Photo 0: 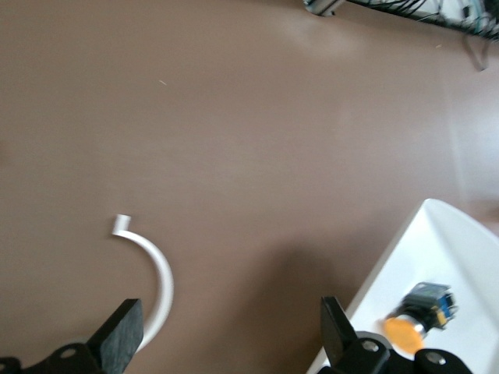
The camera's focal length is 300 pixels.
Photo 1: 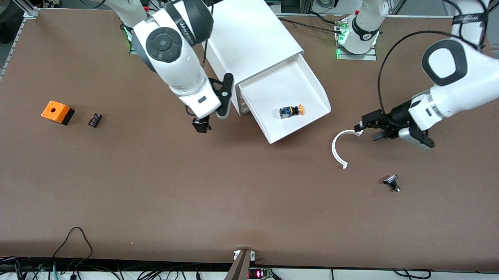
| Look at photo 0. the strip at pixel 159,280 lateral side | Left. |
